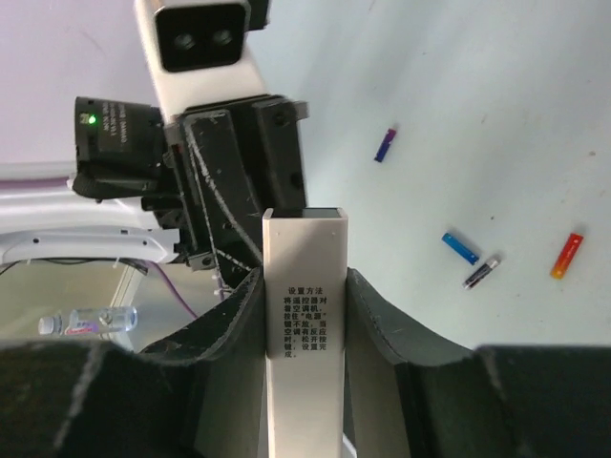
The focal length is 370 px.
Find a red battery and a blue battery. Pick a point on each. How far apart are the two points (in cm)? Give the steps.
Red battery: at (571, 245), depth ≈ 32.8 cm
Blue battery: at (454, 243), depth ≈ 39.8 cm
Gap across the image ≈ 7.7 cm
Depth gap = 39.8 - 32.8 = 7.0 cm
Straight-line distance = √(gap across the image² + depth gap²) = √(7.7² + 7.0²) = 10.4 cm
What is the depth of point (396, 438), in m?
0.07
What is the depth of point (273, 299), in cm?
12.9
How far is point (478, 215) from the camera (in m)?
0.39
